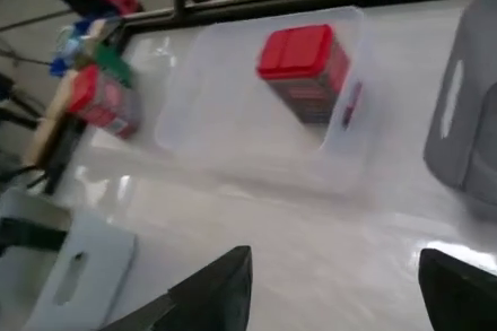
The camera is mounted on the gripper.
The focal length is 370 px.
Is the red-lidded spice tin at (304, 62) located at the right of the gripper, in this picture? no
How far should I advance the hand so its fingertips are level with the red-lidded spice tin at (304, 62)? about 20.4 centimeters
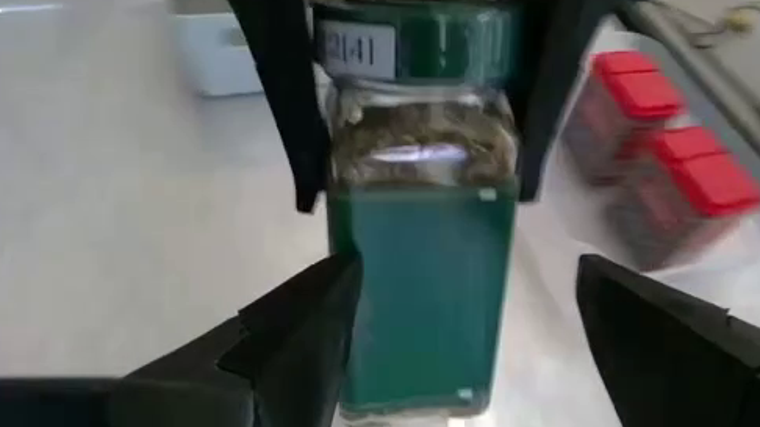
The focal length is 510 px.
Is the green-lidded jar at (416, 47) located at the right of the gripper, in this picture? no
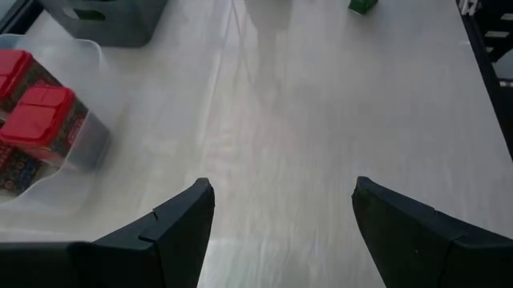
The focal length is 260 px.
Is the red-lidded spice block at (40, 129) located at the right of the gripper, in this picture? no
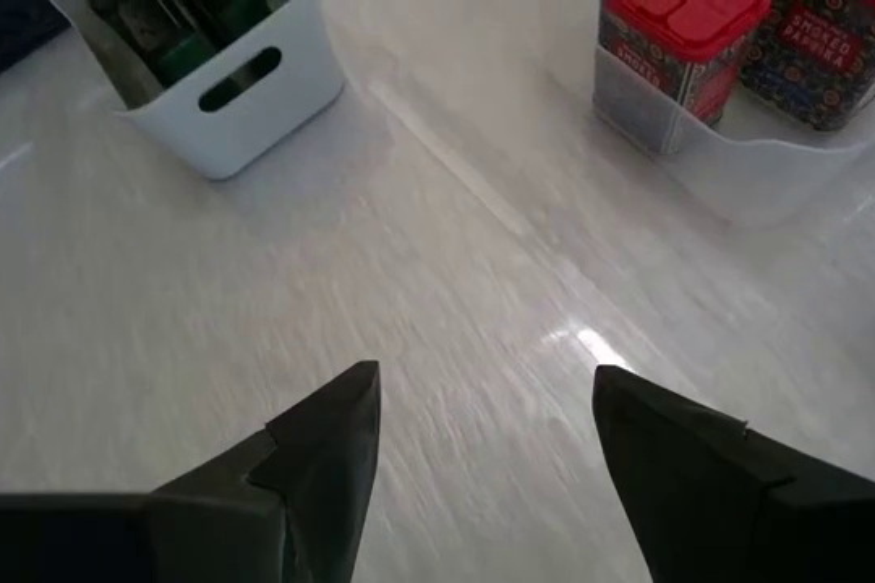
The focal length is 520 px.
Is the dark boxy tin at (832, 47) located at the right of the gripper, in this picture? yes
